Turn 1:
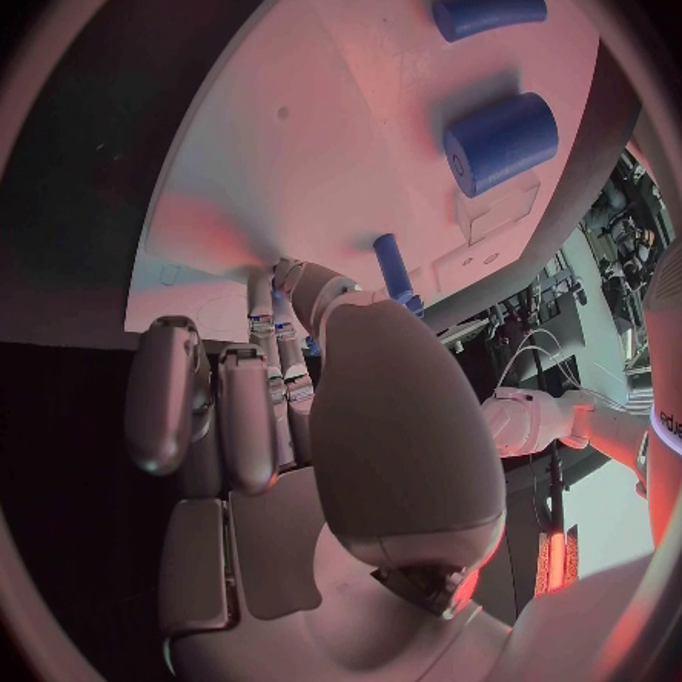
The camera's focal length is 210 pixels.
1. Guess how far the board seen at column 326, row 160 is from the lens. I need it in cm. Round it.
8cm
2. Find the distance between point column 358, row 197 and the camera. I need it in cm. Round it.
11cm
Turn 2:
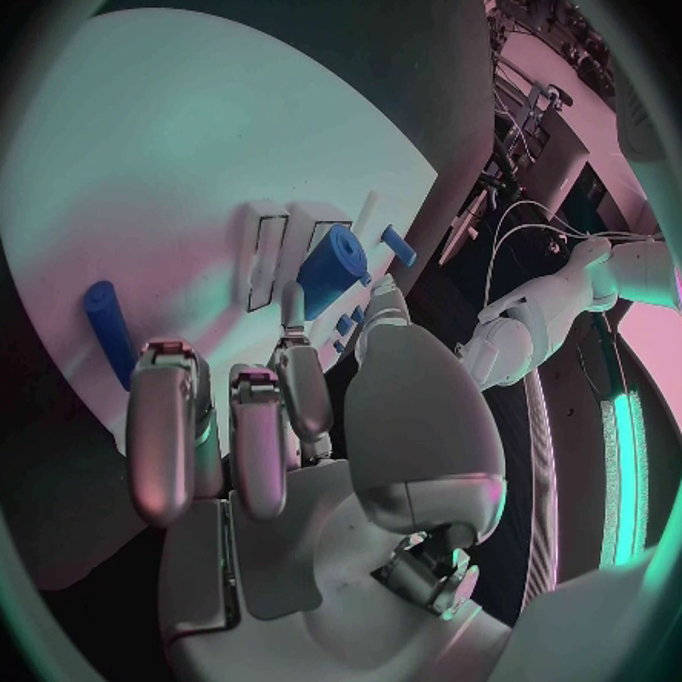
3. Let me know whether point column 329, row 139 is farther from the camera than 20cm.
No
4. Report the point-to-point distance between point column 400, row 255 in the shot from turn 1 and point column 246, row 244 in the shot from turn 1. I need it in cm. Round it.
10cm
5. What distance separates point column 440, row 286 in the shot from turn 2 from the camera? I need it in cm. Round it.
219cm
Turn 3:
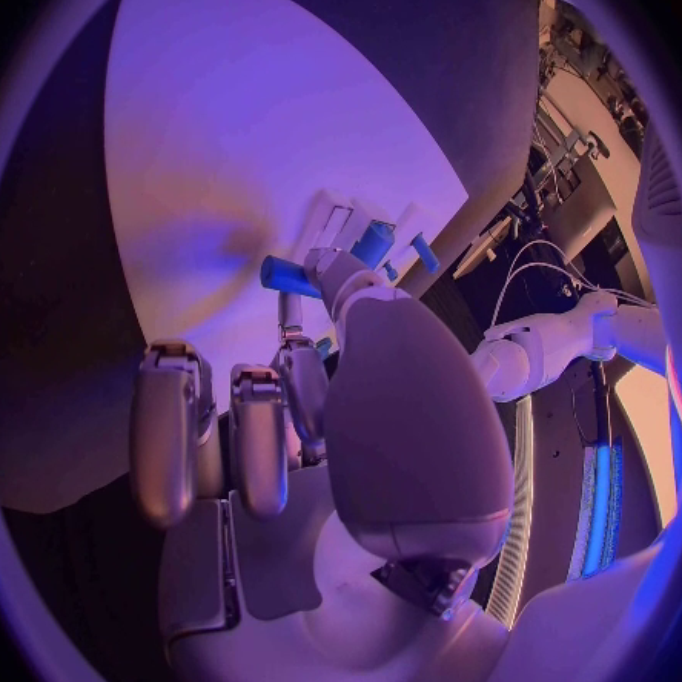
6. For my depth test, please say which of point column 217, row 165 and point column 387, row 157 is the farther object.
Point column 387, row 157
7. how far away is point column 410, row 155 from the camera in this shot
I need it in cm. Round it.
13cm
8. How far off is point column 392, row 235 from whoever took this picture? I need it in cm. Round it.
16cm
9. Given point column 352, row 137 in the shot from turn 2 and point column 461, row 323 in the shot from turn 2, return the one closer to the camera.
Point column 352, row 137 in the shot from turn 2
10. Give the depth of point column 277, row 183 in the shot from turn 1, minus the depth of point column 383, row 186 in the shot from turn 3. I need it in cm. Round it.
-6cm
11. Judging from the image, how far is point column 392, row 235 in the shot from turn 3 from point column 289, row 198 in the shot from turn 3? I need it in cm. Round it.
9cm
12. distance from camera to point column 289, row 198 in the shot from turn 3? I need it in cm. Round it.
10cm
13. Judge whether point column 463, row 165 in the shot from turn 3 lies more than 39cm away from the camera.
No
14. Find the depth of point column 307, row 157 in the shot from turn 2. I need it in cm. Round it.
10cm
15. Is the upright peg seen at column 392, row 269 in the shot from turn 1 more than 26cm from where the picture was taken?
No
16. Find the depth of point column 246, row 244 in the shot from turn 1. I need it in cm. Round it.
11cm
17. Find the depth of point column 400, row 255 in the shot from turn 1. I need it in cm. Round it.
13cm
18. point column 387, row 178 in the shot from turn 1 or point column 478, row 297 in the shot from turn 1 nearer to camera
Point column 387, row 178 in the shot from turn 1
